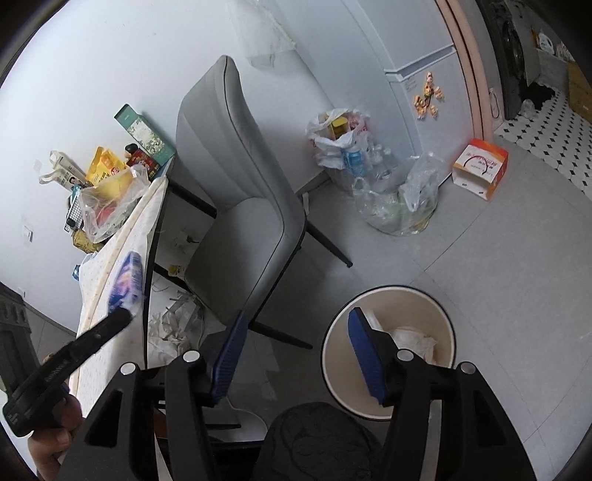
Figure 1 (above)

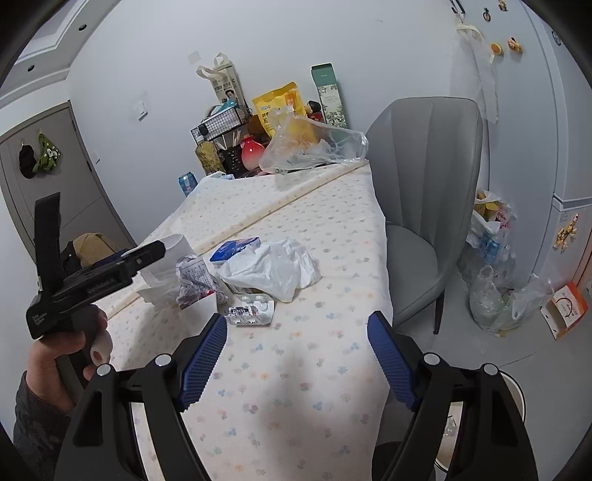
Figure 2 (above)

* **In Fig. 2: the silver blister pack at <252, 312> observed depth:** 21.2 cm.
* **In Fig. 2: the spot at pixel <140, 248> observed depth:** 17.7 cm.
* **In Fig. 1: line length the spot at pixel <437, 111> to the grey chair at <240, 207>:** 83.0 cm.
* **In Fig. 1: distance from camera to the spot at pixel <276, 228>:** 61.6 cm.
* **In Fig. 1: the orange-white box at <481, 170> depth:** 64.6 cm.
